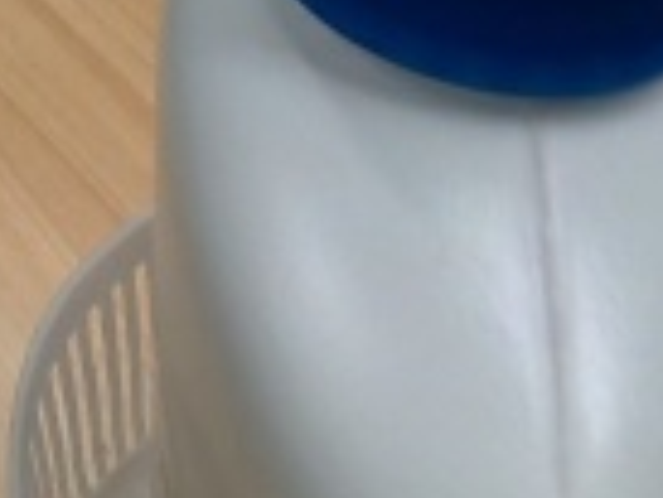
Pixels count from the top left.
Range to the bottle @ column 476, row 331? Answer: 68 millimetres.
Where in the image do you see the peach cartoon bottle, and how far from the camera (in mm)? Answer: No peach cartoon bottle visible.
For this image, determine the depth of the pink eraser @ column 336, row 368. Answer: Not in the image.
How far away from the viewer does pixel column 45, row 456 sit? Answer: 202 millimetres.
